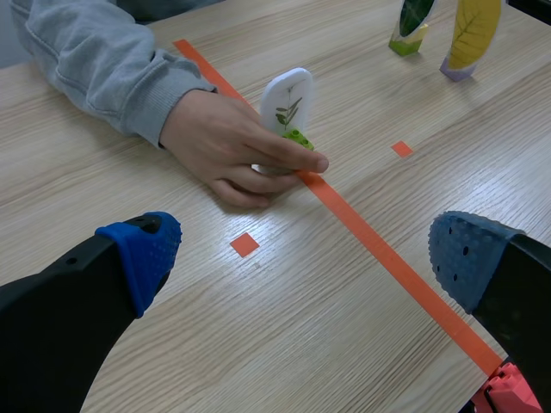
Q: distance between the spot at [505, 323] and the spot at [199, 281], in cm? 25.0 centimeters.
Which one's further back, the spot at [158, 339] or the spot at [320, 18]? The spot at [320, 18].
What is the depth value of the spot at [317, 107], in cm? 41.7 centimeters.
